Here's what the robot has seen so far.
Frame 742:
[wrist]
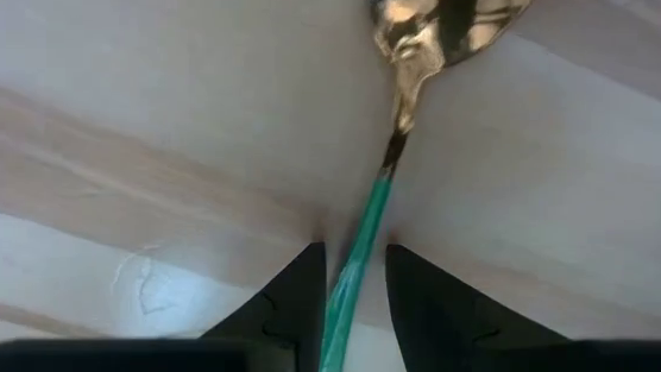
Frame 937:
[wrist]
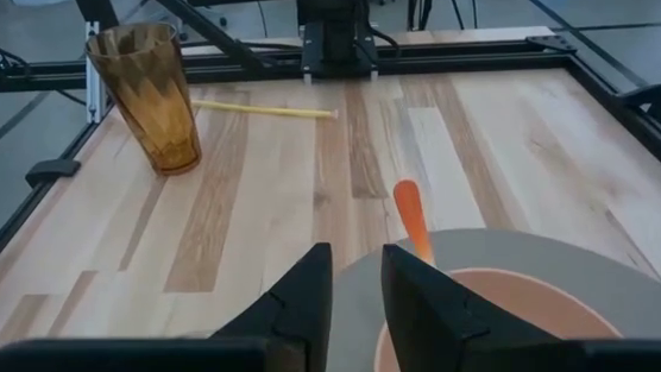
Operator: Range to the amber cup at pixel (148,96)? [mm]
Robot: ~393 millimeters
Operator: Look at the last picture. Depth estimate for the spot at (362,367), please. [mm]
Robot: ~282 millimeters
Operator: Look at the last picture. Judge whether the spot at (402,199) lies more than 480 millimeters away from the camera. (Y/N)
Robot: N
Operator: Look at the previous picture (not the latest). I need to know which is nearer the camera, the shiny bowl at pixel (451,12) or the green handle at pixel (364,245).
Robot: the shiny bowl
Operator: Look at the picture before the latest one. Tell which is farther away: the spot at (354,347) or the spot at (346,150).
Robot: the spot at (354,347)
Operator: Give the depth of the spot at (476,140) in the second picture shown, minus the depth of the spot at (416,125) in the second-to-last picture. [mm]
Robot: 406 millimeters
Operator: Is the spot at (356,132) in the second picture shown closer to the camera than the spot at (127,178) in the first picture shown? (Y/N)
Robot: N
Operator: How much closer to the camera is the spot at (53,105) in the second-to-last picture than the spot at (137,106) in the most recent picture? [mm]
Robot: 311 millimeters
